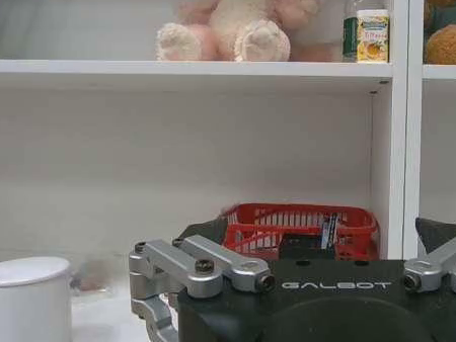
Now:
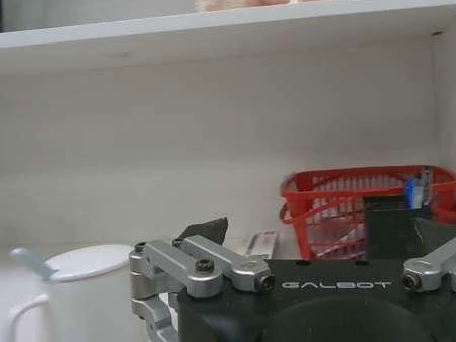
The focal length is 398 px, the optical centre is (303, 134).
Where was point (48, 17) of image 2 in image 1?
[30, 39]
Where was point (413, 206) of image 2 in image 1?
[322, 246]
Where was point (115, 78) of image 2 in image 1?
[84, 101]
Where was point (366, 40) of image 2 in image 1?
[312, 92]
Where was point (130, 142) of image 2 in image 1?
[92, 160]
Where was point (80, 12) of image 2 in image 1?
[60, 38]
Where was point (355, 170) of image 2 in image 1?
[294, 206]
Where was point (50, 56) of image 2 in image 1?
[23, 79]
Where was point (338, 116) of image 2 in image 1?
[284, 156]
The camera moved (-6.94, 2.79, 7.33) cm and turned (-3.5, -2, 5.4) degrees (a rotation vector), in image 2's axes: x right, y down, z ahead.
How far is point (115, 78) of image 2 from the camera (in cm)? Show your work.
In image 1: (84, 101)
Lens distortion: small
With the camera's turn undone = (84, 101) rotated by (3.5, 2, -5.4) degrees = (97, 97)
Shift in y = 97 - 78 = 19 px
Pixels from centre = 97 - 134 = -37 px
Depth = (focal length × move down - pixels from centre × move ahead) / shift = (398 × 2.79 - (-37) × 7.33) / 19 = (1110.42 - (-271.21)) / 19 = 1381.63 / 19 = 72.7 cm
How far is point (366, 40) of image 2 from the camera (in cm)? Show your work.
In image 1: (312, 92)
Lens distortion: small
With the camera's turn undone = (312, 92) rotated by (3.5, 2, -5.4) degrees = (321, 66)
Shift in x = 321 - 366 = -45 px
Pixels from centre = 321 - 303 = 18 px
Depth = (focal length × move right - pixels from centre × move ahead) / shift = (398 × (-6.94) - 18 × 7.33) / (-45) = (-2762.12 - 131.94) / (-45) = -2894.06 / (-45) = 64.3 cm
